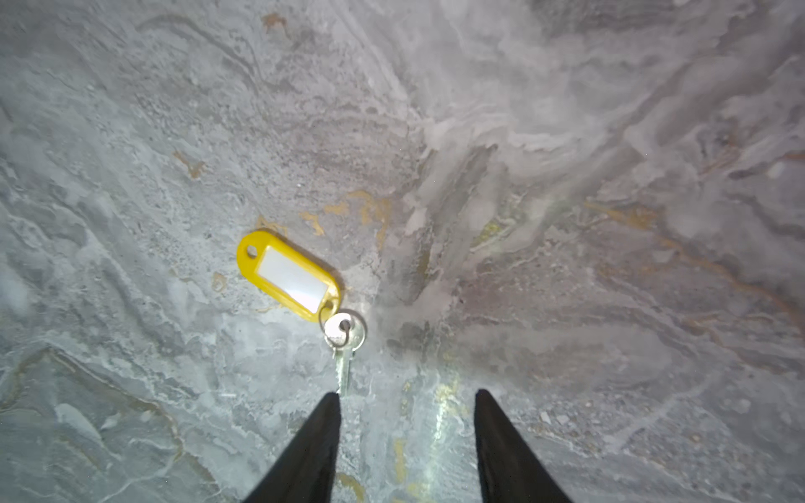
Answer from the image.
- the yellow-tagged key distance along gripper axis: 40 mm
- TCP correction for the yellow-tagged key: left: 49 mm, up: 24 mm
